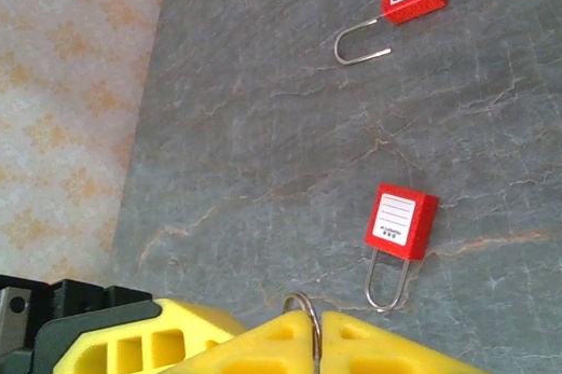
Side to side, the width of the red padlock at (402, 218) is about 0.041m.
